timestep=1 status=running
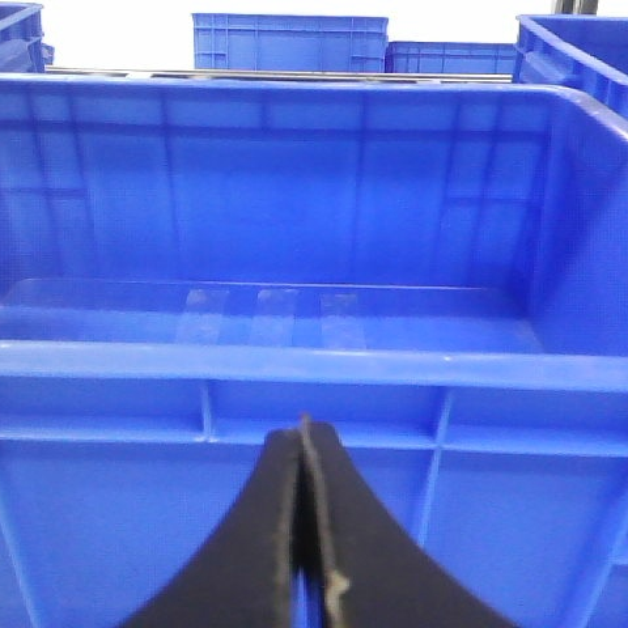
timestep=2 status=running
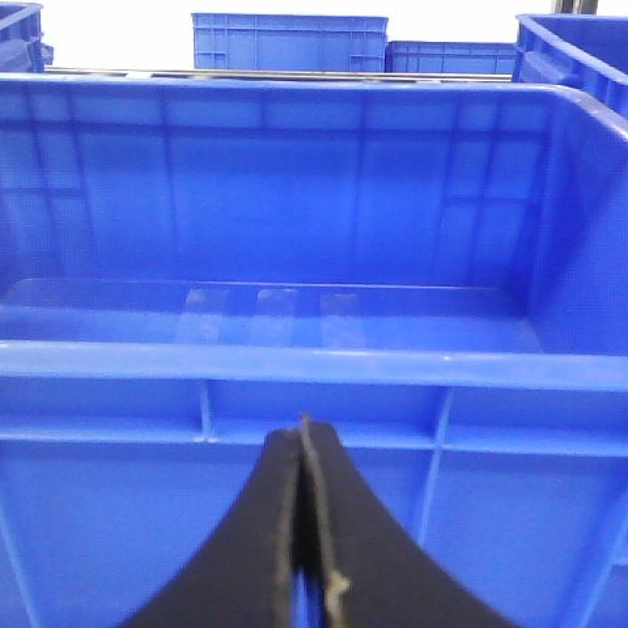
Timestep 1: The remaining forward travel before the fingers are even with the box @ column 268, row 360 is 0.06 m.
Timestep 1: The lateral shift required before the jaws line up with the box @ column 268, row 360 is 0.01 m to the left.
